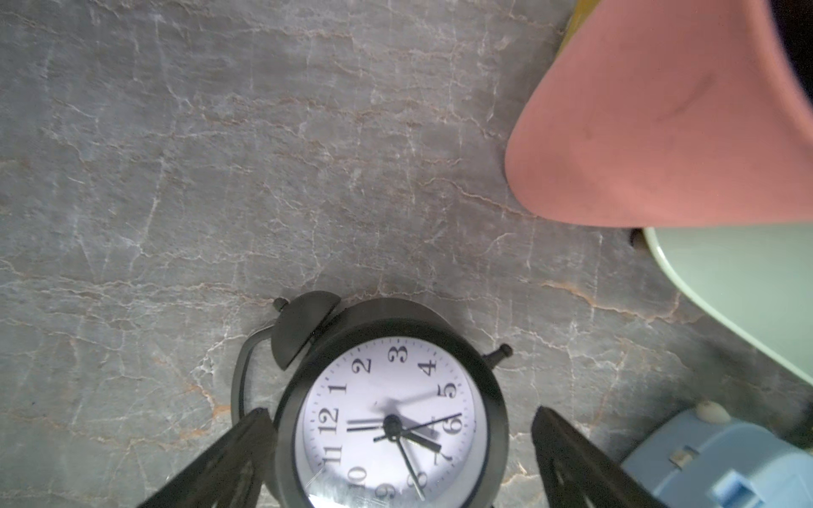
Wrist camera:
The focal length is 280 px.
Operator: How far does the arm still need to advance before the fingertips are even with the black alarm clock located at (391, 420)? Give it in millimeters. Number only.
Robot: 7
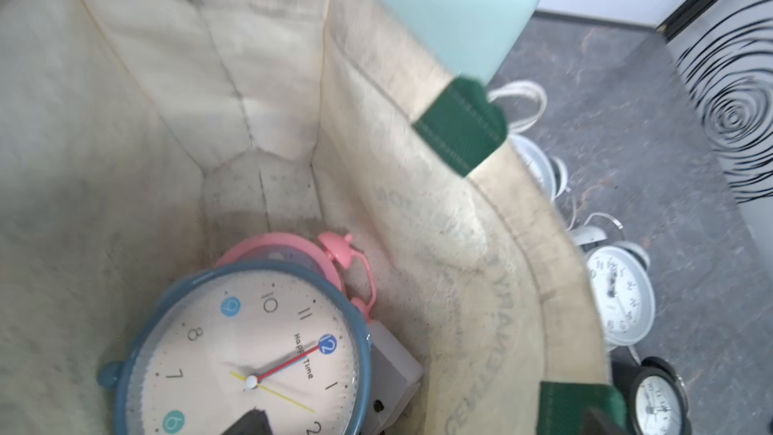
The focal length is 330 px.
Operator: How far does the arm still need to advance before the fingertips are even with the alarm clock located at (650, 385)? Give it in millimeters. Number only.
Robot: 190
